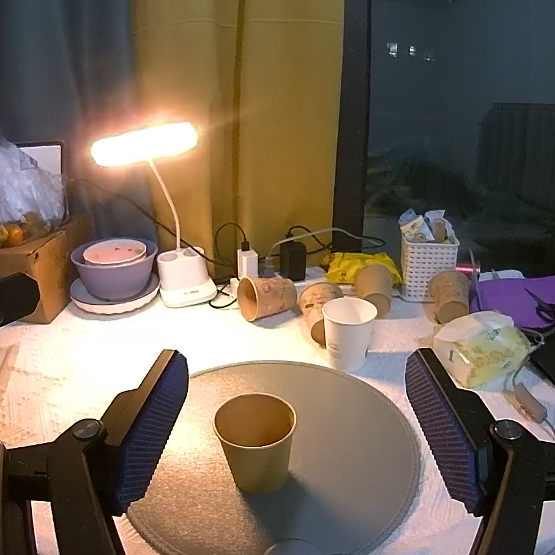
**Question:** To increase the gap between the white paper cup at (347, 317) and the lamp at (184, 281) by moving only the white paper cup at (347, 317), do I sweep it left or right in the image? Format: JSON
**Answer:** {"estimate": "right"}

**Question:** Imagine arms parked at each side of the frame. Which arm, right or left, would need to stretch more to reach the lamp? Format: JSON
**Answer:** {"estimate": "right"}

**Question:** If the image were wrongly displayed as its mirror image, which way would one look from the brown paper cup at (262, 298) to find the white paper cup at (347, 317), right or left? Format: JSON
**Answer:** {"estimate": "left"}

